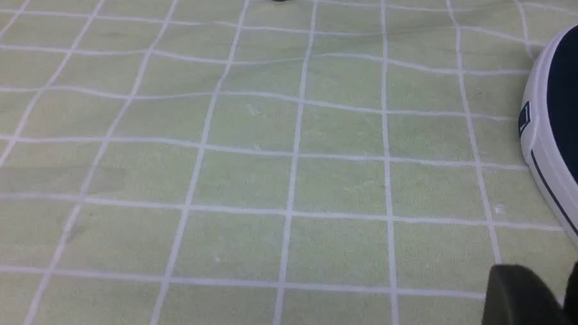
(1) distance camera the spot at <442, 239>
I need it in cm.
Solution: 28.7 centimeters.
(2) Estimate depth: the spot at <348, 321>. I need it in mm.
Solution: 255 millimeters.
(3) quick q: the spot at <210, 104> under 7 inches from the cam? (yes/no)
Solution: No.
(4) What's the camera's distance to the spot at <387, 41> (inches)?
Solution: 16.5 inches.
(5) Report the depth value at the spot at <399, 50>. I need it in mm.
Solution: 408 millimeters.
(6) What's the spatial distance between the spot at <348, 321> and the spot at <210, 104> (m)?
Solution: 0.167 meters.
